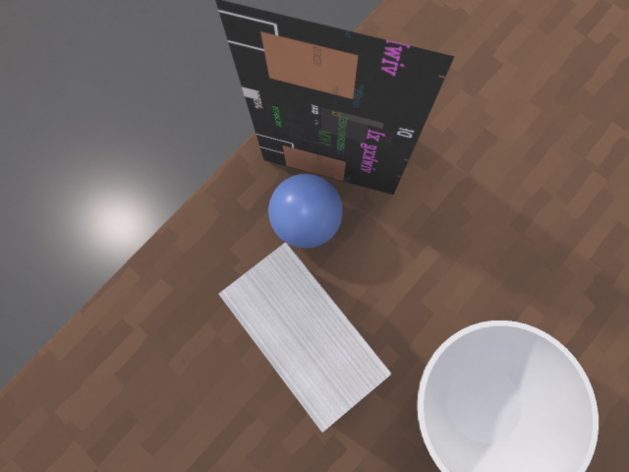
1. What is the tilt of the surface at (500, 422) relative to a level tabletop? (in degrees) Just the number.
0
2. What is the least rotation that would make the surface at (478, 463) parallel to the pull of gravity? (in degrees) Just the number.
37
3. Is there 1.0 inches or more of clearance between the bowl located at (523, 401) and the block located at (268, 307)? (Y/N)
N
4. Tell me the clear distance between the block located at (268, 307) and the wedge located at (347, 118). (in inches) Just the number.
2.1
